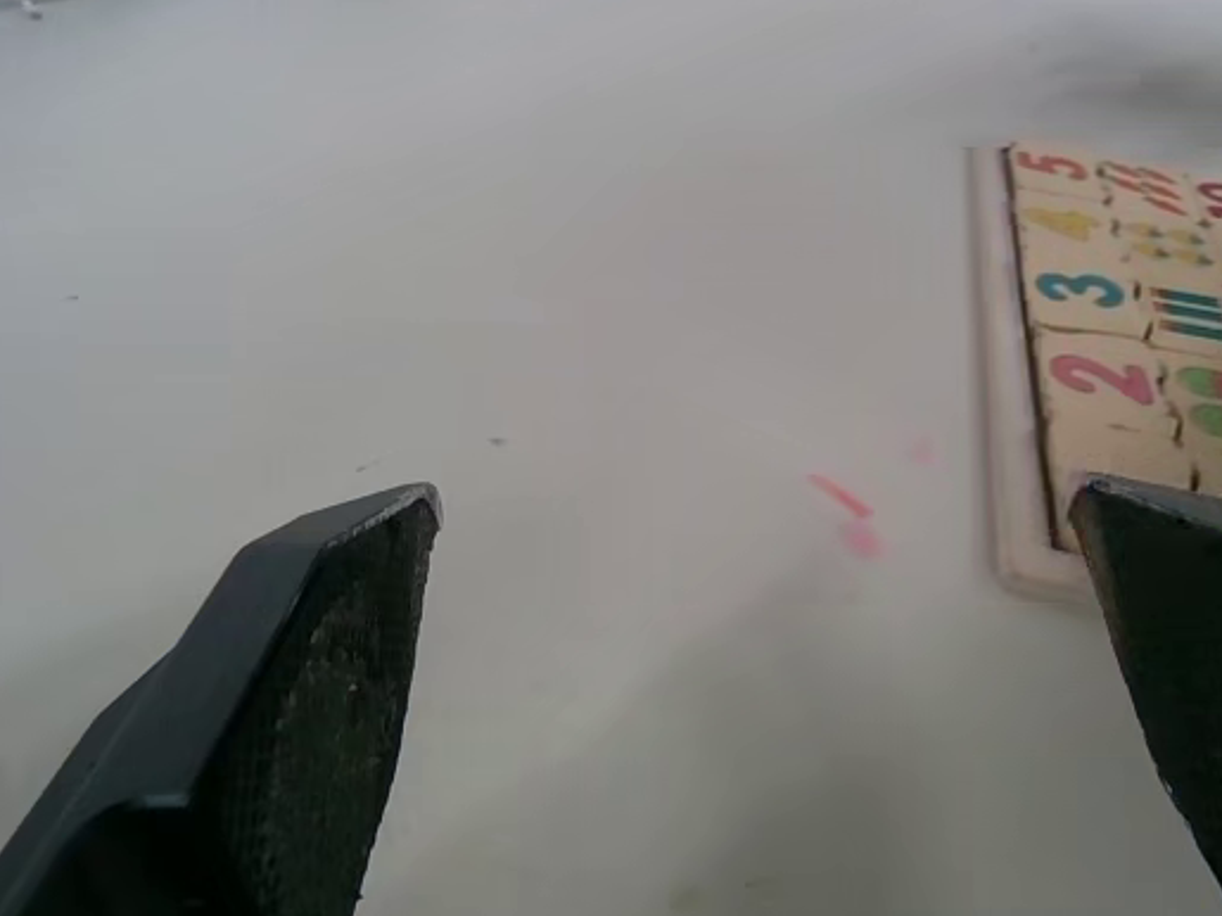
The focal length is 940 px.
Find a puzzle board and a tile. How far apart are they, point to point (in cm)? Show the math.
Puzzle board: at (1216, 333), depth: about 22.8 cm
Tile: at (1099, 380), depth: about 20.8 cm
Offset in the image plane: about 4.1 cm
Depth offset = 22.8 - 20.8 = 2.0 cm
Total distance = sqrt(offset in the image plane^2 + depth offset^2) = sqrt(4.1^2 + 2.0^2) = 4.6 cm
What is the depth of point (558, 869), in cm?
12.3
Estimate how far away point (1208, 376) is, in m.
0.213
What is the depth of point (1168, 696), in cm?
8.3
